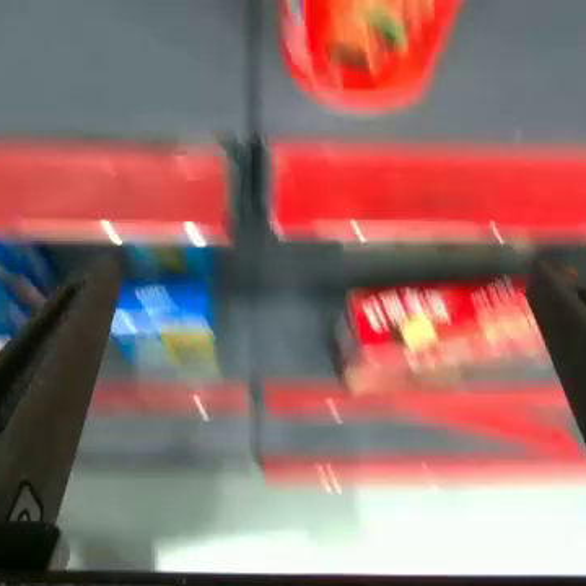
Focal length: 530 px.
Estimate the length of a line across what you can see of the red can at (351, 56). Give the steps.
True span ≈ 6.2 cm
Opposite edges: (284, 56), (440, 56)
Span in the image = 440 - 284 = 156 px
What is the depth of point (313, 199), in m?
0.225
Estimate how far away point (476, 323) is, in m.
0.492
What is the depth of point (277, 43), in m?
0.236
